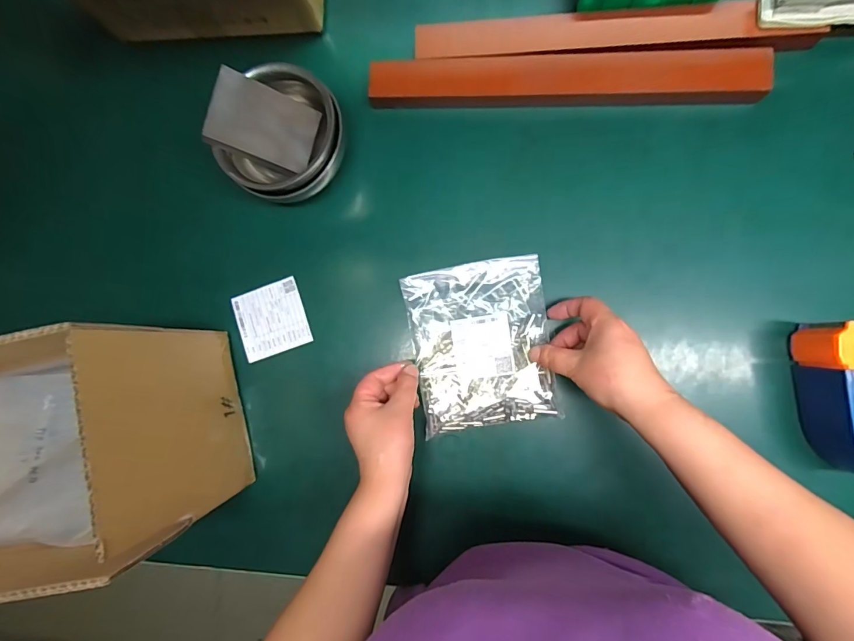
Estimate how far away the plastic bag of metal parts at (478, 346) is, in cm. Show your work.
Endpoints: (466, 264), (495, 424)
True span ≈ 17.1 cm
Span in the image = √((495 − 466)² + (424 − 264)²) = 163 px
Focal length ≈ 410 px
Distance = focal length × true span / span in the image = 410 × 17.1 / 163 = 43.0 cm
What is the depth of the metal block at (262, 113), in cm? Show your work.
Endpoints: (209, 103), (315, 139)
True span ≈ 11.0 cm
Span in the image = √((315 − 209)² + (139 − 103)²) = 112 px
Distance = focal length × true span / span in the image = 410 × 11.0 / 112 = 40.3 cm
